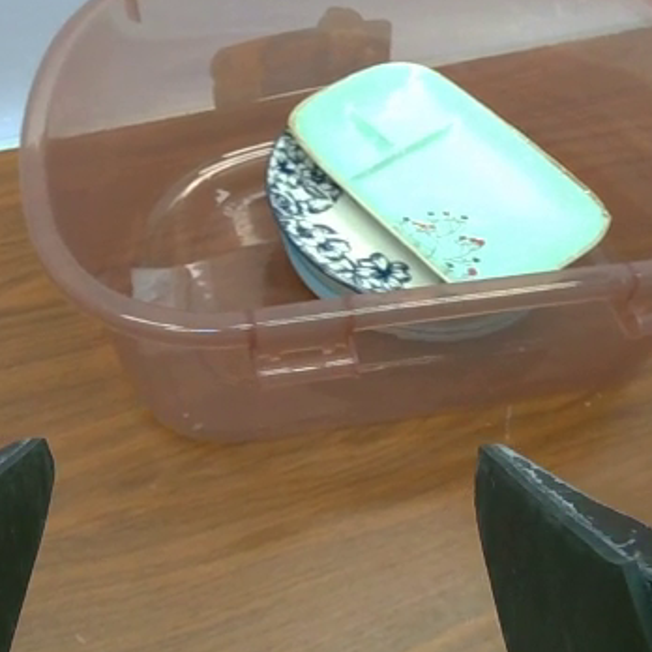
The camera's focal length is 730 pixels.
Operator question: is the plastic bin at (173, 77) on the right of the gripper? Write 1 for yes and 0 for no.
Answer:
0
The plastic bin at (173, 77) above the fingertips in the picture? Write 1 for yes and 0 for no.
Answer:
1
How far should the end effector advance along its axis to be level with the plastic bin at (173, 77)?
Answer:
16.0 inches
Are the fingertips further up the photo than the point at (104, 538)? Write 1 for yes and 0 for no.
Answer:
1
